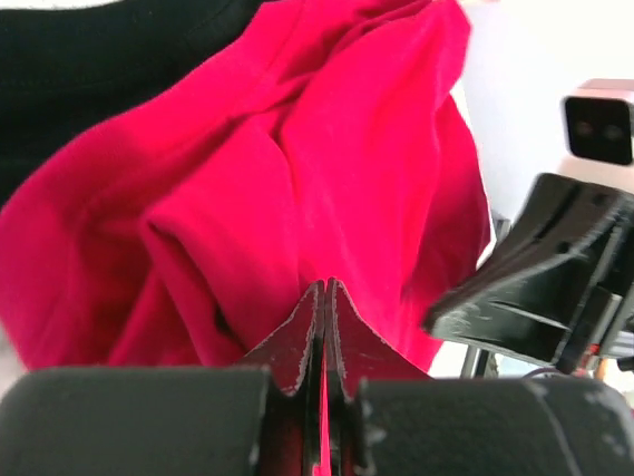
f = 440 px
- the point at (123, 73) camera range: 15 centimeters.
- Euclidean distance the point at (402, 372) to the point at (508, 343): 18 centimeters.
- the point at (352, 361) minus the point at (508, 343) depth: -15 centimeters.
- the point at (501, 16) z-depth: 45 centimeters.
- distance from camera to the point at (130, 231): 13 centimeters.
